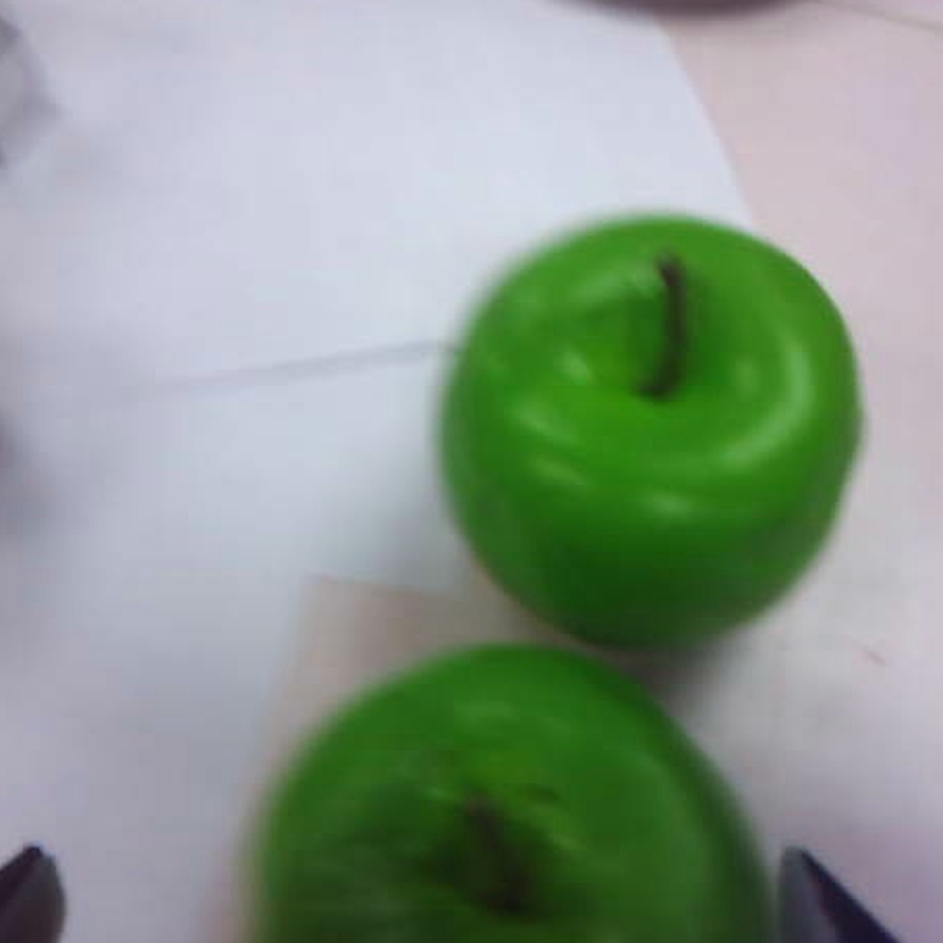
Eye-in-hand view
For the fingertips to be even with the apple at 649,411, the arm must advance 3 in.
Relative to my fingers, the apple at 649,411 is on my right.
